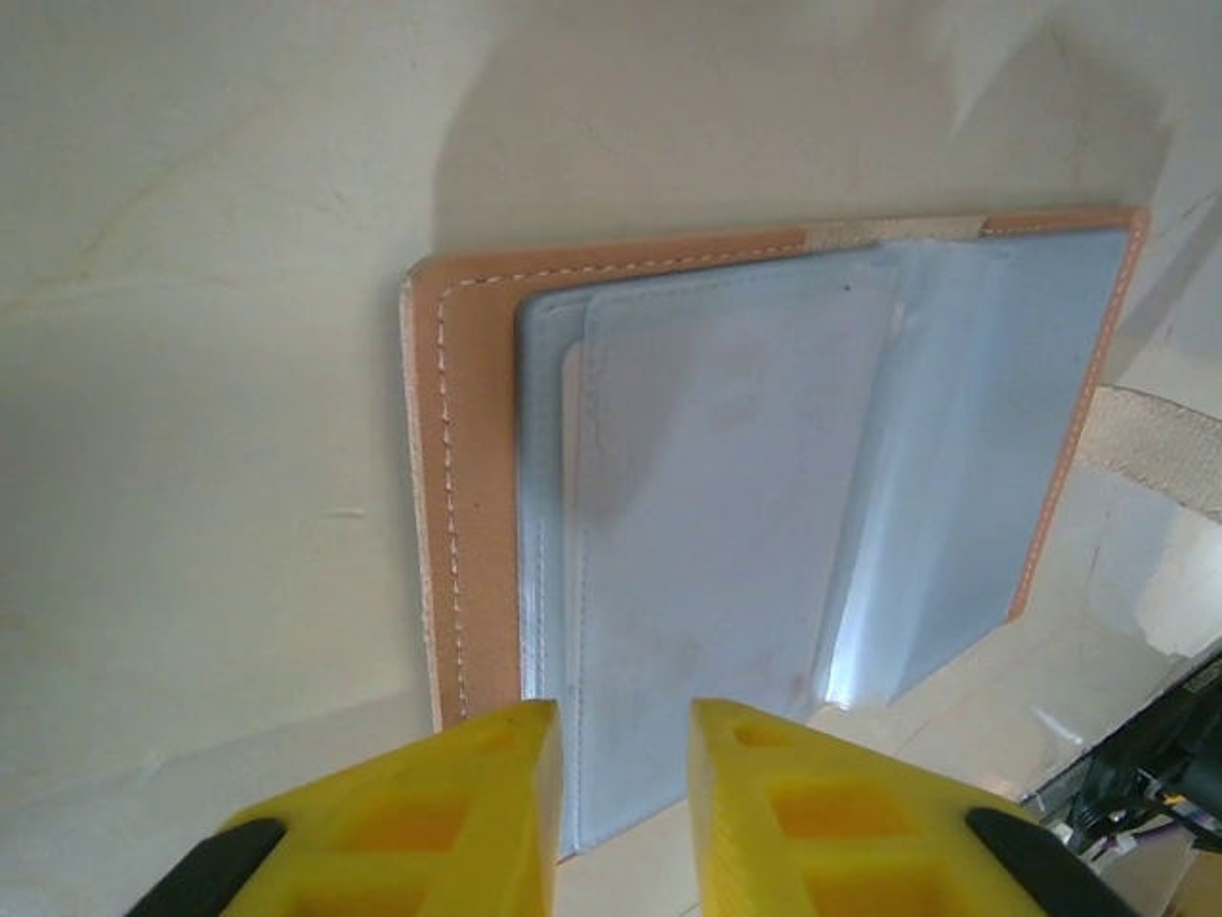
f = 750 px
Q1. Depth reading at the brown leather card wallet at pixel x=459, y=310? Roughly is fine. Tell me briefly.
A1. The depth is 8 cm.

